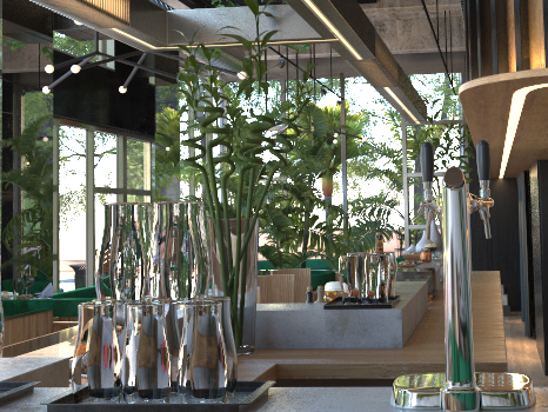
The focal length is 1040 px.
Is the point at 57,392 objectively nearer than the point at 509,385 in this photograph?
No

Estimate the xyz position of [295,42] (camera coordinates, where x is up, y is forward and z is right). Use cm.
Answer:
(70, 444, 9)

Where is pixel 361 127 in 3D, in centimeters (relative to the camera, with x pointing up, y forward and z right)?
(125, 1655, 140)

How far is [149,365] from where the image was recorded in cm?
217

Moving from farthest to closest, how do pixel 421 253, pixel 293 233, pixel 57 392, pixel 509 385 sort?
1. pixel 293 233
2. pixel 421 253
3. pixel 57 392
4. pixel 509 385

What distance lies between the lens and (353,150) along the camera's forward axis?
16.6m

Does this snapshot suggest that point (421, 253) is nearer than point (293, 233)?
Yes

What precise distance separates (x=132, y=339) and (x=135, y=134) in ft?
35.5

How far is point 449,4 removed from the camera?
1206cm

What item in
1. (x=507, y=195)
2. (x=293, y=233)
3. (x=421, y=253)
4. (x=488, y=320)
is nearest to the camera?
(x=488, y=320)

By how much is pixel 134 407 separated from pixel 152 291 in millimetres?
230

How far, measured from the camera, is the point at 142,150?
12.8 m

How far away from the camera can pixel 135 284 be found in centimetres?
220

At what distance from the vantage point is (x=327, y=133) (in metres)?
12.9

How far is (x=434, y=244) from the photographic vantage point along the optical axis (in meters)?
7.50

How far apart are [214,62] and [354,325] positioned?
9.56m

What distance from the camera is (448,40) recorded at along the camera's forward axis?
1539cm

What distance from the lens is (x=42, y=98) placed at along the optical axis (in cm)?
968

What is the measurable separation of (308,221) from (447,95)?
432 cm

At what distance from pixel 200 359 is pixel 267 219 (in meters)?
11.0

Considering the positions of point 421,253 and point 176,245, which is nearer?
point 176,245

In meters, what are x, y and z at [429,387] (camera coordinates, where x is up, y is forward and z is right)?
(-0.36, 2.09, 0.31)

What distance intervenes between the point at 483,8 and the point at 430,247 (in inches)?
154
